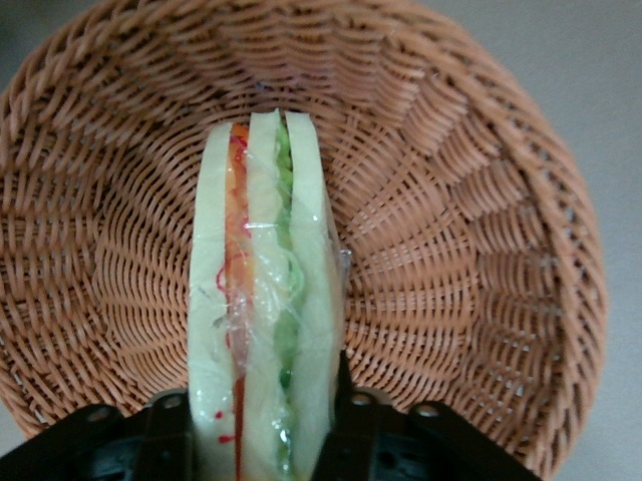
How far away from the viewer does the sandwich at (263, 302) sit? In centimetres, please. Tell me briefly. Close to 11.9cm.
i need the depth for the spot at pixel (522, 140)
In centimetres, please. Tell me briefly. Looks like 14.3cm.
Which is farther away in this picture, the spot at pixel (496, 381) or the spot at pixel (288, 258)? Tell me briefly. The spot at pixel (496, 381), it's more distant.
